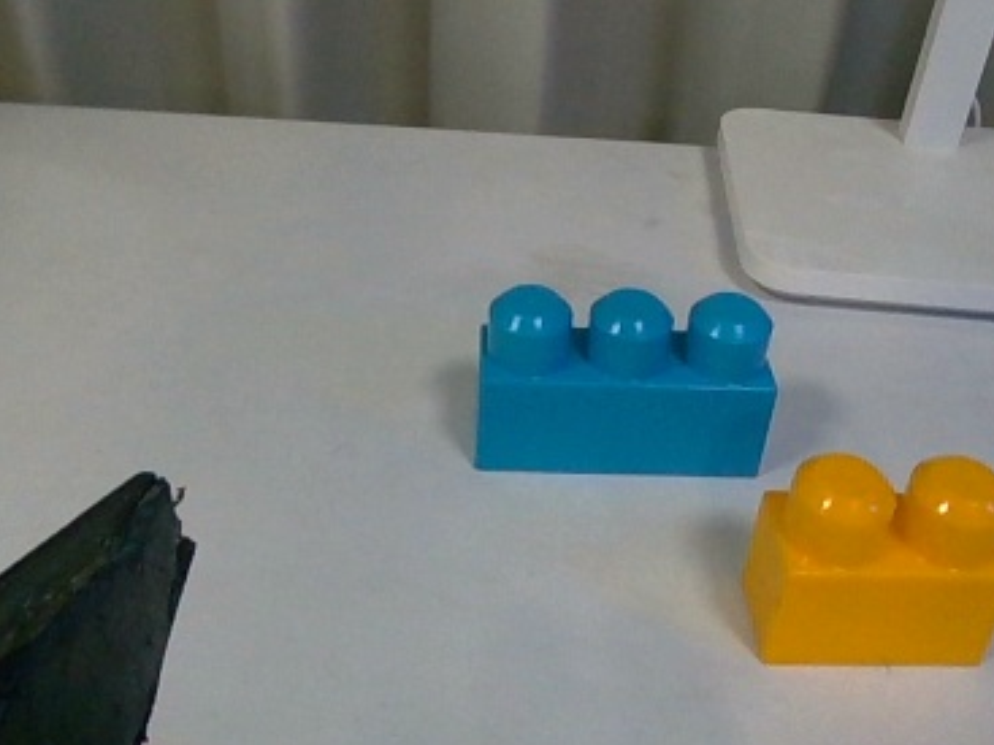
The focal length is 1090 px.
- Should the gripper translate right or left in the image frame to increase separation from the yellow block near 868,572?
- left
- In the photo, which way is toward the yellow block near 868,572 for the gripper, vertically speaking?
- down
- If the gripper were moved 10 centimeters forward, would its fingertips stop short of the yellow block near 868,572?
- yes
